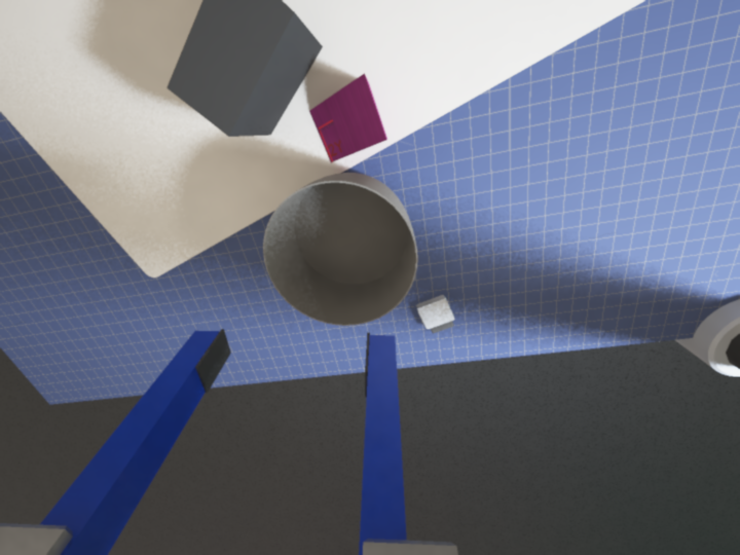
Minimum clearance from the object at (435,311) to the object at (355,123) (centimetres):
16.8 cm
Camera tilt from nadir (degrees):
26 degrees
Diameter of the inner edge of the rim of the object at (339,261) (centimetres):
11.8 cm
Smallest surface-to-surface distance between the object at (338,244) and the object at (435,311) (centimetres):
5.3 cm
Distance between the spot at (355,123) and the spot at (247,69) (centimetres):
8.3 cm
